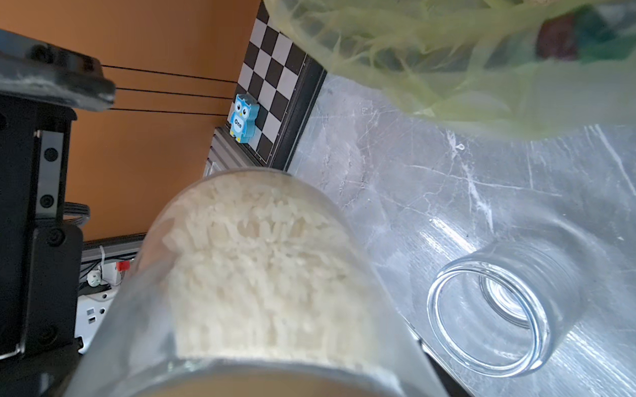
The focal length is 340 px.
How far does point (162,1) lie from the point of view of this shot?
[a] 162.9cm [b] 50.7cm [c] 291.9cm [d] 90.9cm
b
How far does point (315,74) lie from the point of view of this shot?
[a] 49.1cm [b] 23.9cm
a
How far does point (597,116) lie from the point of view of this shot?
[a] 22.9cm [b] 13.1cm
b
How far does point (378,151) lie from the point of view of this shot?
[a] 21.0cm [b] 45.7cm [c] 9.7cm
b
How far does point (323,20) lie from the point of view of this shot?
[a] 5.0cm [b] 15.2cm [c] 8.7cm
b
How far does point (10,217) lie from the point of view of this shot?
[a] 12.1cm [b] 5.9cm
a
